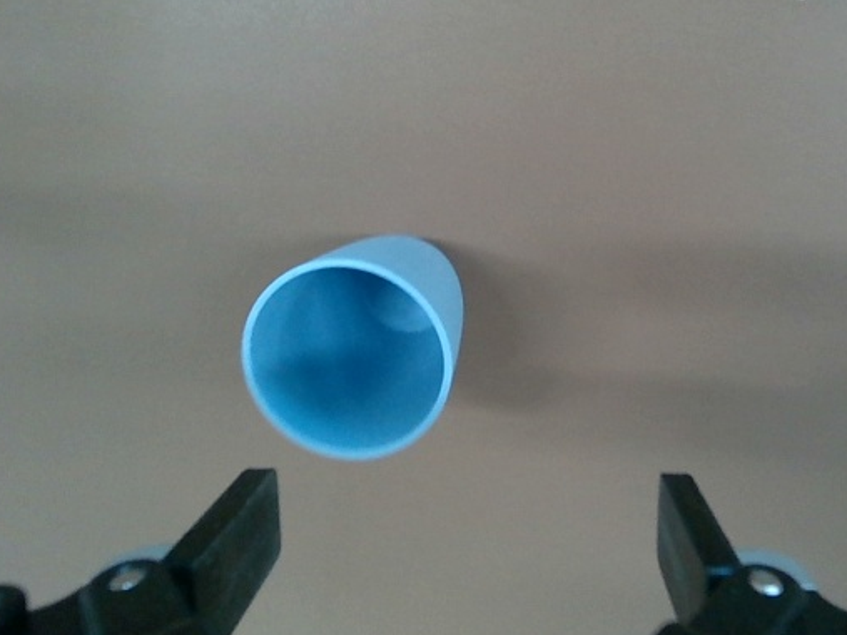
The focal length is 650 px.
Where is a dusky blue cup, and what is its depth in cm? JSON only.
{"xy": [351, 338], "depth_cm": 30.8}
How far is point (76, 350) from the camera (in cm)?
35.7
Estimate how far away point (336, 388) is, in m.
0.277
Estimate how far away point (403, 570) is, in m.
0.376
